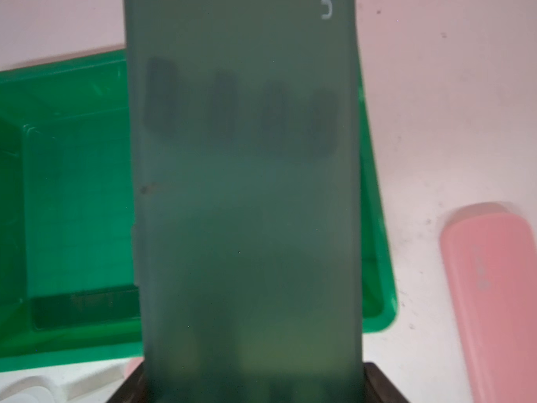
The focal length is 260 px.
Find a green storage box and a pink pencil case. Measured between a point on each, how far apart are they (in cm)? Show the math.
Green storage box: pixel (45, 292), depth ~ 27.8 cm
Pink pencil case: pixel (508, 328), depth ~ 25.7 cm
Gap in the image plane ~ 47.3 cm
Depth gap = 27.8 - 25.7 = 2.1 cm
Total distance = sqrt(gap in the image plane**2 + depth gap**2) = sqrt(47.3**2 + 2.1**2) = 47.3 cm
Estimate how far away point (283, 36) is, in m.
0.069
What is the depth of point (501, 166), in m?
0.273
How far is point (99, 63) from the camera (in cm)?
23.8
